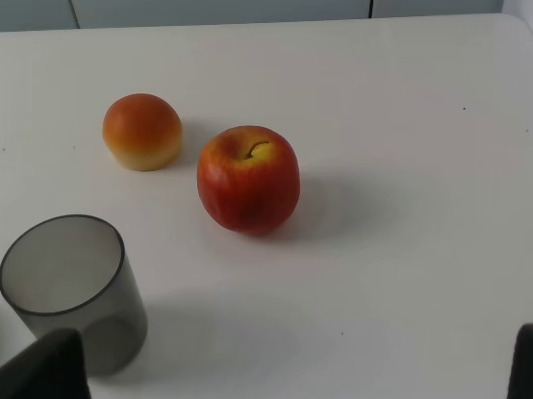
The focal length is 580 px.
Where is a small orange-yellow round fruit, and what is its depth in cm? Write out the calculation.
Position in the image: (141, 131)
Edges: (102, 132), (182, 132)
Size in pixels = 182 − 102 = 80 px
Physical size ≈ 6.7 cm
Distance = focal length × physical size ÷ size in pixels = 580 × 6.7 ÷ 80 = 48.6 cm
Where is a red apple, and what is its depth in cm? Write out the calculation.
Position in the image: (249, 181)
Edges: (248, 126), (248, 235)
Size in pixels = 235 − 126 = 109 px
Physical size ≈ 8.3 cm
Distance = focal length × physical size ÷ size in pixels = 580 × 8.3 ÷ 109 = 44.2 cm
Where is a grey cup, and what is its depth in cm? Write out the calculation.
Position in the image: (71, 287)
Edges: (31, 228), (136, 356)
Size in pixels = √((136 − 31)² + (356 − 228)²) = 166 px
Physical size ≈ 11.0 cm
Distance = focal length × physical size ÷ size in pixels = 580 × 11.0 ÷ 166 = 38.4 cm
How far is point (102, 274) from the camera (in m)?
0.39
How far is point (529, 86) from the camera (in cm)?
57.7
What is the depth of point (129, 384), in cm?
38.3
